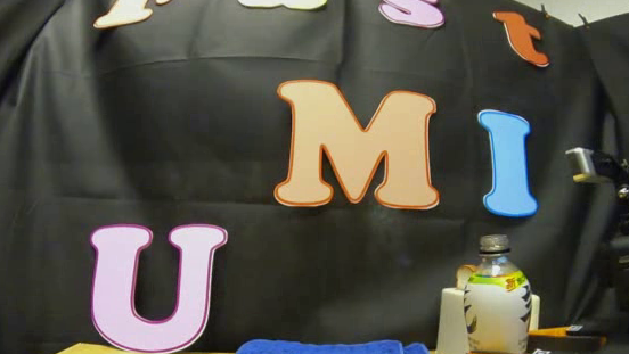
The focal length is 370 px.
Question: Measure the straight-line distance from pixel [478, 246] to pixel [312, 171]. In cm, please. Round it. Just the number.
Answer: 43

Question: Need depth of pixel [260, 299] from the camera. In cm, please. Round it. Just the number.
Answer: 69

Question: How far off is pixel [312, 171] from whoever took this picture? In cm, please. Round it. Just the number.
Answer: 77

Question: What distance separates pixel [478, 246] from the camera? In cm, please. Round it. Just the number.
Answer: 79

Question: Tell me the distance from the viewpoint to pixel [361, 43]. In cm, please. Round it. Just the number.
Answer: 91

